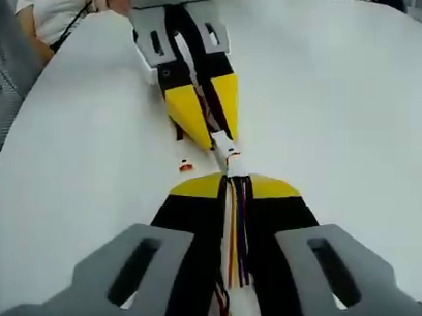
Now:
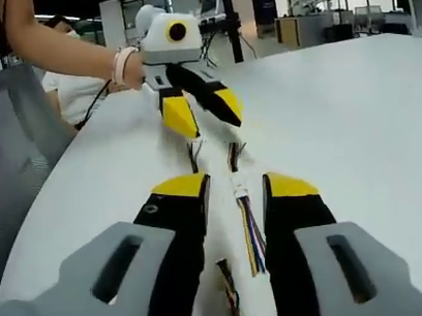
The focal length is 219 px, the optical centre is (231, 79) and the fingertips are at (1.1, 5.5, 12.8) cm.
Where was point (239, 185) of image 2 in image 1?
[227, 160]
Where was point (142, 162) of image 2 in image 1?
[125, 117]
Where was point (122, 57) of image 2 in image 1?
out of view
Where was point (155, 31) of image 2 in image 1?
out of view
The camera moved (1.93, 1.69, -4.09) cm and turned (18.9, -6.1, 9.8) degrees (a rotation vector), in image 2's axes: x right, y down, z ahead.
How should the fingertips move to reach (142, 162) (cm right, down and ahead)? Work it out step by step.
Match in image 1: (125, 117)
Lens distortion: too large to triangulate
Depth ~ 23.1 cm
Right of the camera ~ -10.6 cm
Down from the camera ~ 9.8 cm
Offset = (right, down, depth) - fingertips = (-10.6, 9.8, 23.1) - (1.1, 5.5, 12.8) = (-11.7, 4.3, 10.3) cm
Between the fingers? no
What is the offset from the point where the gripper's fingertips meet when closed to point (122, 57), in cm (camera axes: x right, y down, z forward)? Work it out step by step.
Match in image 1: out of view, so can't triangulate
Depth ~ 29.9 cm
Right of the camera ~ -16.3 cm
Down from the camera ~ -3.4 cm
Offset = (right, down, depth) - fingertips = (-16.3, -3.4, 29.9) - (1.1, 5.5, 12.8) = (-17.4, -8.9, 17.1) cm
Between the fingers? no
